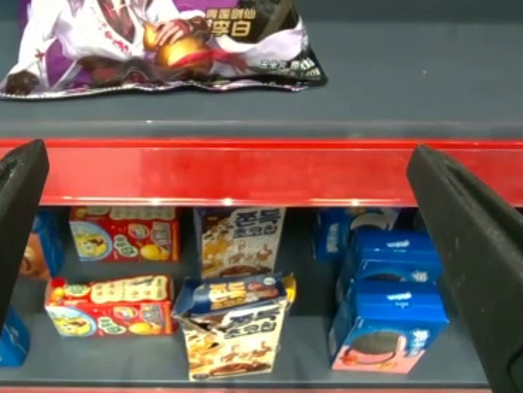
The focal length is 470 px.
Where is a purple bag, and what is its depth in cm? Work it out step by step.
Pixel: (156, 9)
Edge pixels: (26, 11), (296, 11)
Apparent size = 296 - 26 = 270 px
Physical size: about 14.6 cm
Depth = focal length * physical size / apparent size = 470 * 14.6 / 270 = 25.4 cm
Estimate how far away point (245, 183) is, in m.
0.264
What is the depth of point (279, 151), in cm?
25.6
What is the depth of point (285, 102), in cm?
27.7
